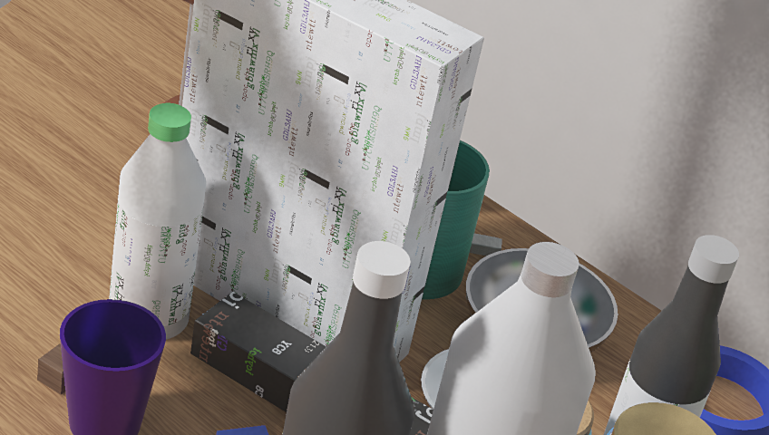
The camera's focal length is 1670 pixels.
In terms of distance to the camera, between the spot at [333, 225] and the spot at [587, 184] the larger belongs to the spot at [587, 184].
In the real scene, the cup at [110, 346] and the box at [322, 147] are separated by 0.2 meters, point to point.
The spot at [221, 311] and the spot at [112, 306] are 0.1 meters apart.
